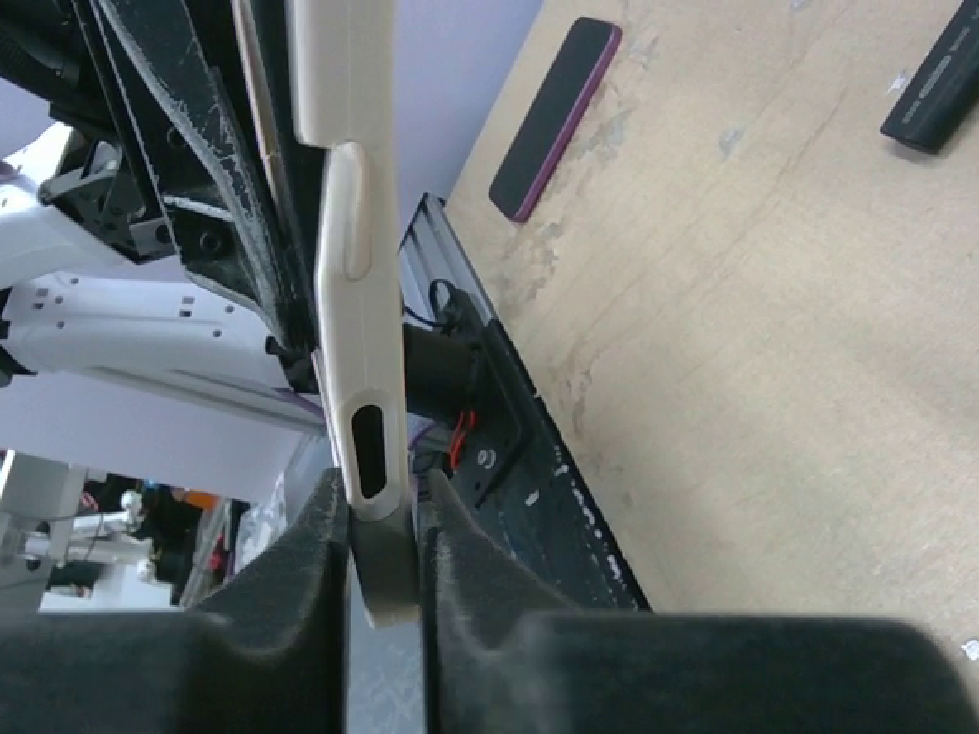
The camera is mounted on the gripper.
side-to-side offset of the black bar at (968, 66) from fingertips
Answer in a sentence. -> In the left-right direction, the black bar at (968, 66) is displaced from the claw by 19.5 cm to the right.
